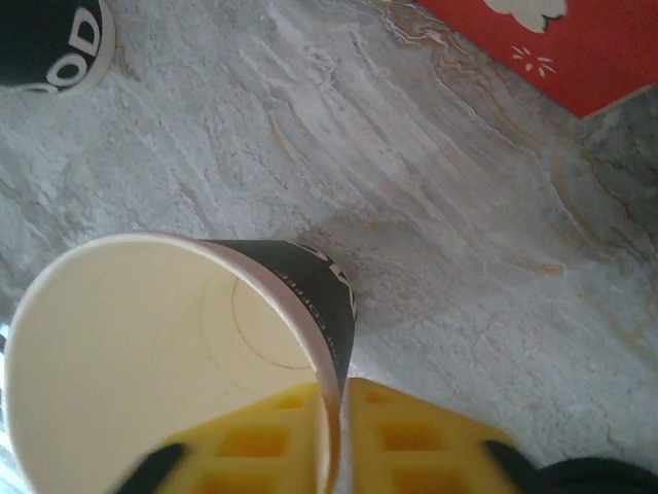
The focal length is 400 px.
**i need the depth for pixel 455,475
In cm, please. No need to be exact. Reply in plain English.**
The estimated depth of pixel 455,475 from the camera is 6cm.

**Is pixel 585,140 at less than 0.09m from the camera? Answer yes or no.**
no

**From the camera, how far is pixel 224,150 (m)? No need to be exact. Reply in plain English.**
The camera is separated from pixel 224,150 by 0.21m.

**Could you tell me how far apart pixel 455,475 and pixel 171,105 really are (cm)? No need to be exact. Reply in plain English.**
The straight-line distance between pixel 455,475 and pixel 171,105 is 21cm.

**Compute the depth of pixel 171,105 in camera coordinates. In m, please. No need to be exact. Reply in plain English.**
The estimated depth of pixel 171,105 from the camera is 0.21m.

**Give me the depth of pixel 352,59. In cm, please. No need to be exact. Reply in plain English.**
Relative to the camera, pixel 352,59 sits at a depth of 19cm.

